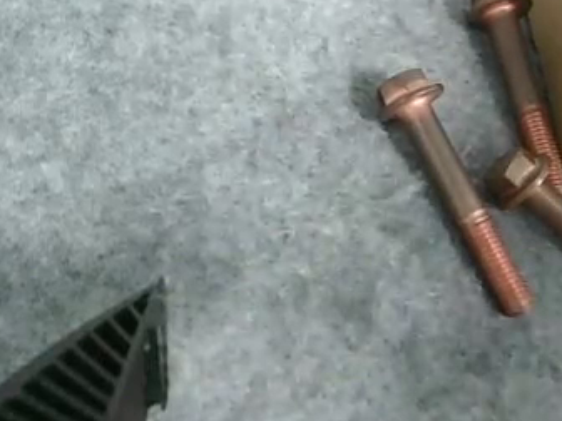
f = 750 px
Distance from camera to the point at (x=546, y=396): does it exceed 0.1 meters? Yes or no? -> Yes.
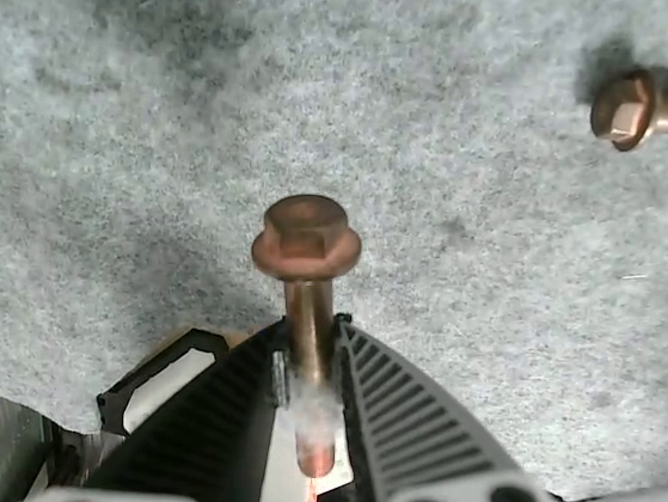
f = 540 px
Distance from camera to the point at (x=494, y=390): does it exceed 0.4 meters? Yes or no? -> No.
